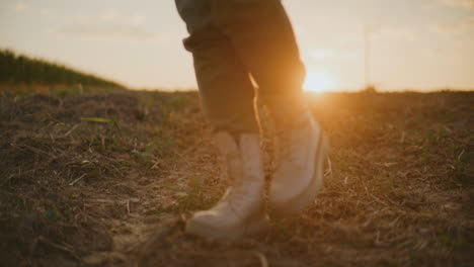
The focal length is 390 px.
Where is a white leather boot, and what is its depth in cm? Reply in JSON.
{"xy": [238, 194], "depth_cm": 90.1}
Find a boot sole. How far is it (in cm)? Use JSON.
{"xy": [309, 190], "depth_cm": 90.8}
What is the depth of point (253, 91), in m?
0.954
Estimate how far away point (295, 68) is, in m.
0.904
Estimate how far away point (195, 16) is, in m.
0.892
